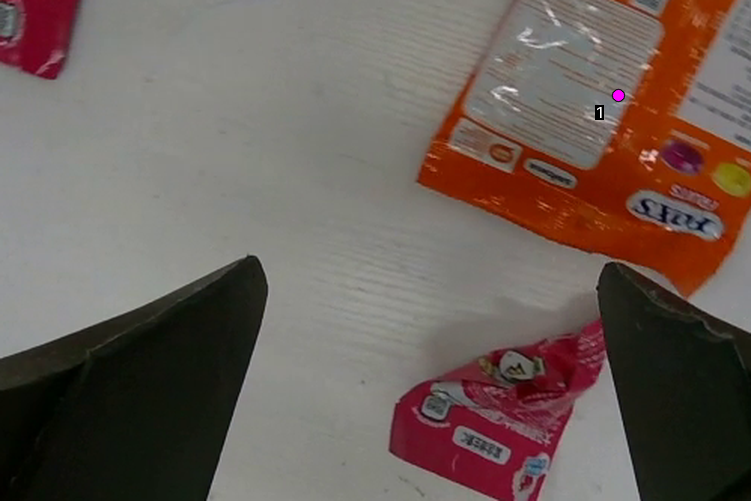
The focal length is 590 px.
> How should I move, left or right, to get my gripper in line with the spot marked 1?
Right.
